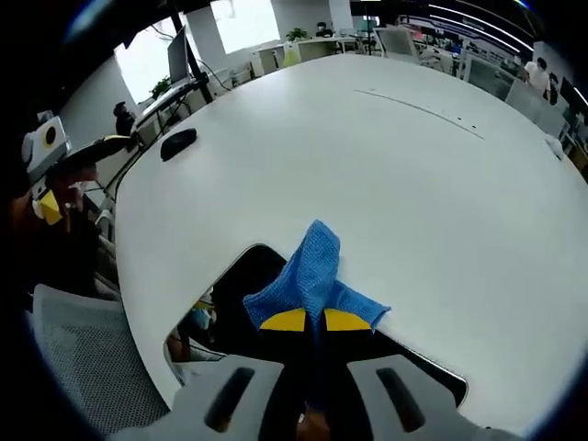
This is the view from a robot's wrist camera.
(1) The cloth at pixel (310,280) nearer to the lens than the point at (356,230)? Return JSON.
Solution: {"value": true}
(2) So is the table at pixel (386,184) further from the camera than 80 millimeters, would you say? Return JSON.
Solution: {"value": true}
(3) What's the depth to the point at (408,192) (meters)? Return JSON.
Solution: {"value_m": 0.178}
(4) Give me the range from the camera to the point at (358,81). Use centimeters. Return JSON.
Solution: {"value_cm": 40.9}
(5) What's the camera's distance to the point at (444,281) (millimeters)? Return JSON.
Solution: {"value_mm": 123}
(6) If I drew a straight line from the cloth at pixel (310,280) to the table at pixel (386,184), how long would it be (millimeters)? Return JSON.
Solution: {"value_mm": 140}
